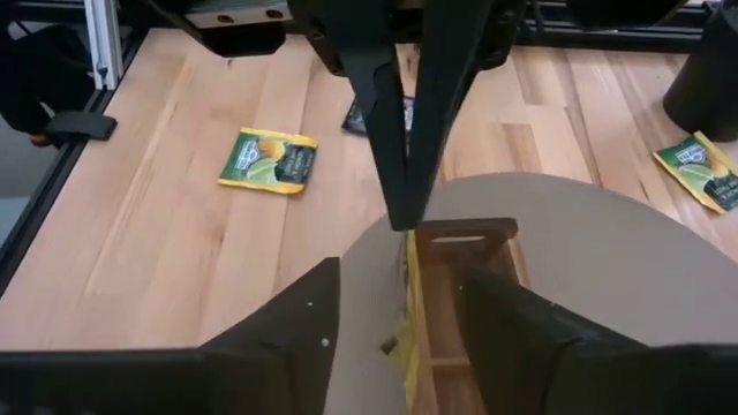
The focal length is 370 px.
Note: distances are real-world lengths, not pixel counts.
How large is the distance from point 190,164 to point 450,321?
259 mm

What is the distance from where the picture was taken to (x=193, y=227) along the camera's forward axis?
1.001 ft

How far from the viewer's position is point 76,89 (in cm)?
39.2

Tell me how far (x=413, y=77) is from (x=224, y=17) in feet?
0.950

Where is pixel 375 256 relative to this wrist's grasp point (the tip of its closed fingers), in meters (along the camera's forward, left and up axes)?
(0.188, 0.003, -0.018)

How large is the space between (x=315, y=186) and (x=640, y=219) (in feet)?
0.934

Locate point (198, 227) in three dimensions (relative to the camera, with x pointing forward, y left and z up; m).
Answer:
(0.305, 0.136, -0.014)

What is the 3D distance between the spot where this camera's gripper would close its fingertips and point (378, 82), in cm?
6.0

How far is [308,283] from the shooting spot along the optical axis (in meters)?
0.085

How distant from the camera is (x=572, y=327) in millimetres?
66

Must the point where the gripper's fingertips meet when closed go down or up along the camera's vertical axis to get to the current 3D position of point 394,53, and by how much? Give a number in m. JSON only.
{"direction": "up", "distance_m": 0.069}

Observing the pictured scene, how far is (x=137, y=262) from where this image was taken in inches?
11.33

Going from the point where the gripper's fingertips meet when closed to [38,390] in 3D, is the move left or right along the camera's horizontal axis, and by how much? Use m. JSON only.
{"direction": "left", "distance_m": 0.041}

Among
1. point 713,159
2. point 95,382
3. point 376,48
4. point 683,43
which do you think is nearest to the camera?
point 95,382

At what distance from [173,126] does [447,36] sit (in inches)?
12.95

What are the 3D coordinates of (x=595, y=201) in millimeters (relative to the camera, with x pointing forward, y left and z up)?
(332, -204, 8)

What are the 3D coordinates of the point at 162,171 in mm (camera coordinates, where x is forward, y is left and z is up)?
(333, 182, 35)

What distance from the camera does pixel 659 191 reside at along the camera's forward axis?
1.118 feet

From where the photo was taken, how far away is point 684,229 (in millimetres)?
319

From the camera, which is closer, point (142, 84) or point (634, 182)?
point (634, 182)

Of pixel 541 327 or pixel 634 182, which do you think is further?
pixel 634 182

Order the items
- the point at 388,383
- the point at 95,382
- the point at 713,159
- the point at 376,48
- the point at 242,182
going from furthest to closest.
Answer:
the point at 713,159 → the point at 242,182 → the point at 388,383 → the point at 376,48 → the point at 95,382

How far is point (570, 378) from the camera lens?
0.058 metres

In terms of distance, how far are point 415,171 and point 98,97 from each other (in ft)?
1.309

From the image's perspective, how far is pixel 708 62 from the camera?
1.113 ft

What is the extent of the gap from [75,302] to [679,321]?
1.465ft
